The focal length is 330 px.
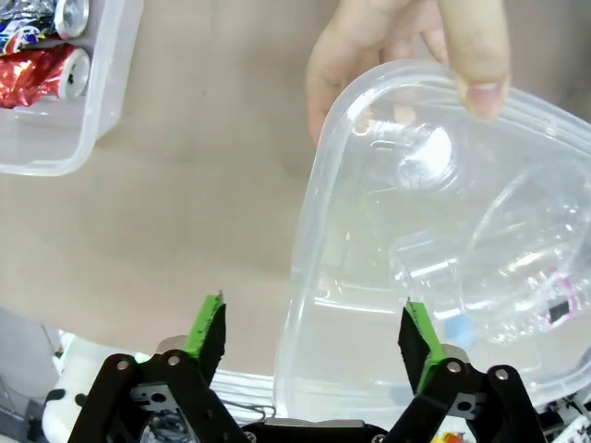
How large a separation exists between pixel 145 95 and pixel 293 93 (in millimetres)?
138

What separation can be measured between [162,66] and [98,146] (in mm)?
103

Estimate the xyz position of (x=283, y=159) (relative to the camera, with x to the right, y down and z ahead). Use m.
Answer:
(-0.011, -0.063, 0.311)

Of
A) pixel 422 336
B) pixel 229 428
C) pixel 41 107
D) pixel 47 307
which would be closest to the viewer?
pixel 229 428

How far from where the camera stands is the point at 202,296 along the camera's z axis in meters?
0.367

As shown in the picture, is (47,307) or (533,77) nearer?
(533,77)

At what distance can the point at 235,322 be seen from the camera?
1.263 ft

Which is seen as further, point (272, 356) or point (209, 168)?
point (272, 356)

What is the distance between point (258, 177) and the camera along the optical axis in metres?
0.317

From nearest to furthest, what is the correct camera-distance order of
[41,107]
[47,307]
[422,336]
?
[422,336], [41,107], [47,307]

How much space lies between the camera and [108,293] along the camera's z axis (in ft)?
1.174

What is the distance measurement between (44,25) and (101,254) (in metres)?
0.253

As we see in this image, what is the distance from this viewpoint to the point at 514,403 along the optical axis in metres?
0.074

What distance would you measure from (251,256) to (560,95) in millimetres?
420

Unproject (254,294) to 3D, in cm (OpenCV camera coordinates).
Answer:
(-4.6, 7.7, 37.0)

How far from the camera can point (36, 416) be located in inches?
65.63

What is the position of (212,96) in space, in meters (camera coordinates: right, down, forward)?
(-0.075, -0.118, 0.282)

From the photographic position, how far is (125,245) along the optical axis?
33.5 cm

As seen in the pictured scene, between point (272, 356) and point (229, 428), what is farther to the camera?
point (272, 356)

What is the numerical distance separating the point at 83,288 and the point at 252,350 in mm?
229

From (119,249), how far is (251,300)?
161 millimetres

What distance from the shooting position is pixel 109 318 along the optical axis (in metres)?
0.373

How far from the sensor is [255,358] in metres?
0.412
